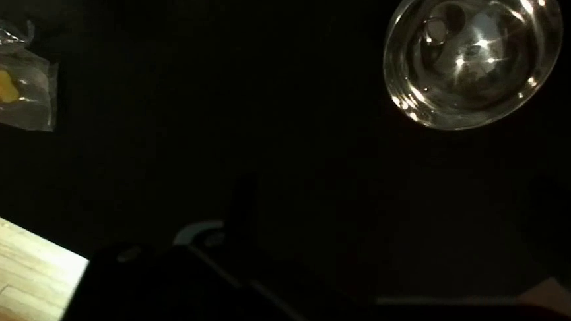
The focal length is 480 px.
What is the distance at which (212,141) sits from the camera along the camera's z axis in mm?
435

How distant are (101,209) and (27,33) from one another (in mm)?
180

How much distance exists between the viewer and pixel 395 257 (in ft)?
1.717

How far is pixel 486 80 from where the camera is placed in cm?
35.4

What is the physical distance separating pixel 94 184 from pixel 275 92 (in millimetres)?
195

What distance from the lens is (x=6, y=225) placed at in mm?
1555

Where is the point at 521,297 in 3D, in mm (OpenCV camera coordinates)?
(277, 161, 567)

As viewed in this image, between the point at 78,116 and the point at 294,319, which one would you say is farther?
the point at 78,116

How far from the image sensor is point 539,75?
0.342 metres

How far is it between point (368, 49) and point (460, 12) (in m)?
0.076

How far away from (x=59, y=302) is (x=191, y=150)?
161.8cm

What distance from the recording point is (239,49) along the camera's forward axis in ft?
1.260

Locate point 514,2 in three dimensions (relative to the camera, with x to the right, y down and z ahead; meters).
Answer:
(0.157, -0.109, 0.325)

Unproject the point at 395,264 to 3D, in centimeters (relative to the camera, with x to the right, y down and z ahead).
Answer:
(12.0, 11.4, 53.0)

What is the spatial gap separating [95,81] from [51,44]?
42mm

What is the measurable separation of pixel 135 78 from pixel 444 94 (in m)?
0.246

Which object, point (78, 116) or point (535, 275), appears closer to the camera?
point (78, 116)

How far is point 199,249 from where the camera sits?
0.114m

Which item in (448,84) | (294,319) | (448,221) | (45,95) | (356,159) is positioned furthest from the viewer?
(448,221)

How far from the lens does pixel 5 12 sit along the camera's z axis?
1.191ft

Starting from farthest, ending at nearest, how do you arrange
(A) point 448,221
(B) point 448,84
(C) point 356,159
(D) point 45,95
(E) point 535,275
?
(E) point 535,275 > (A) point 448,221 > (C) point 356,159 > (D) point 45,95 > (B) point 448,84

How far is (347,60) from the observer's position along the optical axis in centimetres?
39.1

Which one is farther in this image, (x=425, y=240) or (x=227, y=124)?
(x=425, y=240)
